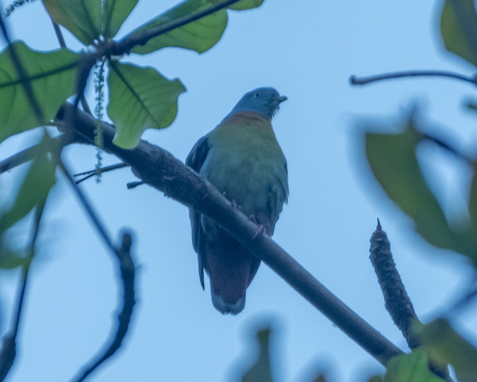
Prompt: Work out whether the bird or point [468, 18] is the more distant one.
Response: The bird.

Prompt: From where the camera sits, does point [209, 228] lie nearer than point [123, 272]?
Response: No.

Prompt: I'd like the distance from the camera to point [124, 322].
Response: About 66.9cm.

Prompt: For the log: distance between point [209, 228] and the bird at [246, 190]?
Response: About 7.9cm.

Prompt: Work out how far point [123, 272] is from point [124, 322].
Response: About 3.7cm.

